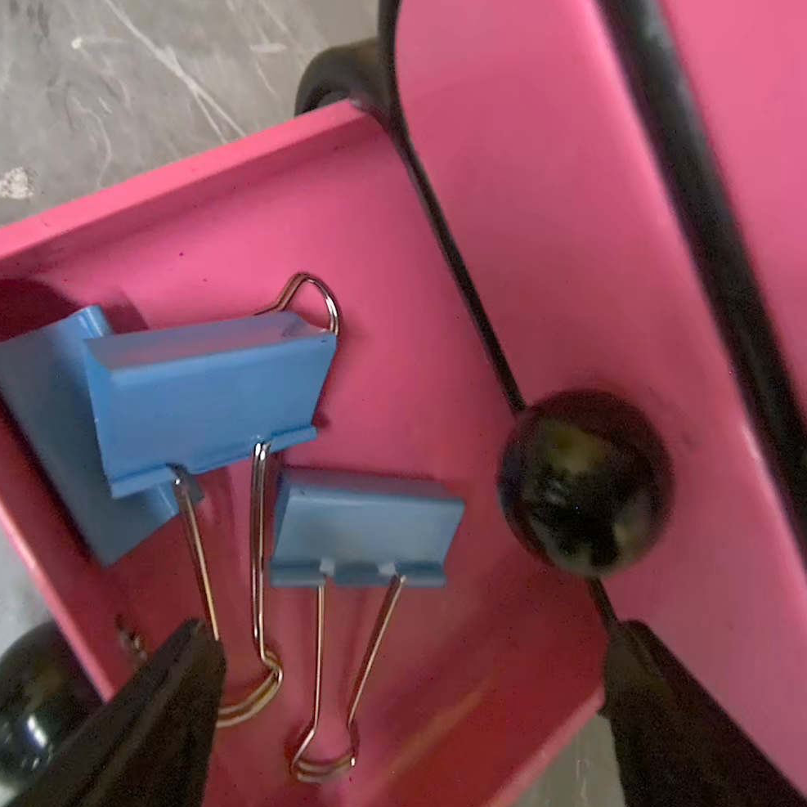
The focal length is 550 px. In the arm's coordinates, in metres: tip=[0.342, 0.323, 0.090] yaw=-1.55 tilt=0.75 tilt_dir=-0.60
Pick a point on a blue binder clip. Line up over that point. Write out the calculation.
Blue binder clip: at (358, 528)
Going straight down, the gripper lands at: (295, 561)
Gap right in the picture: about 0.015 m
Gap up in the picture: about 0.009 m
Picture right, in the arm's axes = (cos(yaw), sin(yaw)) = (cos(-1.55), sin(-1.55)) = (0.021, -1.000)
Picture up, in the arm's axes = (-sin(yaw), cos(yaw)) = (1.000, 0.021)
Move = gap right * picture right + gap up * picture up = 0.015 * (0.021, -1.000) + 0.009 * (1.000, 0.021) = (0.009, -0.015) m
New position = tip + move = (0.342, 0.323) + (0.009, -0.015) = (0.351, 0.308) m
Length of the move = sqrt(0.009^2 + (-0.015)^2) = 0.017 m
Already lined up (within 0.02 m)? 0.017 < 0.02, so yes
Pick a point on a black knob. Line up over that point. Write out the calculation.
Black knob: at (587, 467)
Going straight down, the gripper lands at: (295, 561)
Gap right in the picture: about 0.023 m
Gap up in the picture: about 0.030 m
Picture right, in the arm's axes = (cos(yaw), sin(yaw)) = (cos(-1.55), sin(-1.55)) = (0.021, -1.000)
Picture up, in the arm's axes = (-sin(yaw), cos(yaw)) = (1.000, 0.021)
Move = gap right * picture right + gap up * picture up = 0.023 * (0.021, -1.000) + 0.030 * (1.000, 0.021) = (0.030, -0.022) m
New position = tip + move = (0.342, 0.323) + (0.030, -0.022) = (0.372, 0.301) m
Length of the move = sqrt(0.030^2 + (-0.022)^2) = 0.037 m
Already lined up (within 0.02 m)? 0.037 >= 0.02, so no
